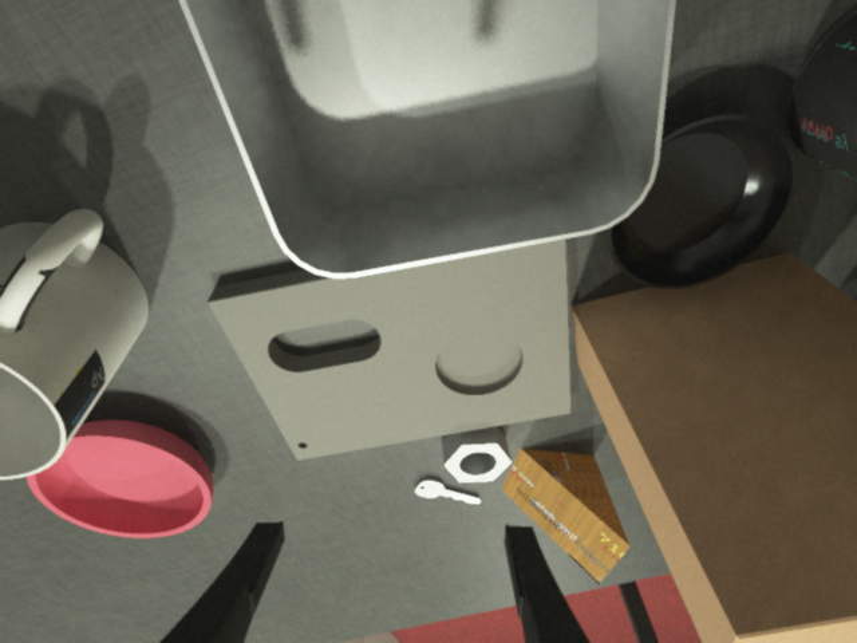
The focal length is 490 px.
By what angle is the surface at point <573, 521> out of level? 51°.
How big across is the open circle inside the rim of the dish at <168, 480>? 9.8 centimeters.
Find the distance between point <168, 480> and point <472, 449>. 21.1 centimeters.
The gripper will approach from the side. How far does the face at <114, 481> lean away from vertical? 90°.
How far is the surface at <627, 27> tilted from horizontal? 90°.
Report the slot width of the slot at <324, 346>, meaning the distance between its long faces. 2.9 centimeters.
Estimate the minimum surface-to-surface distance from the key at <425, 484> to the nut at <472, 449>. 2.7 centimeters.
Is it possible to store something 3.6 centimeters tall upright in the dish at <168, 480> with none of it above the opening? No.
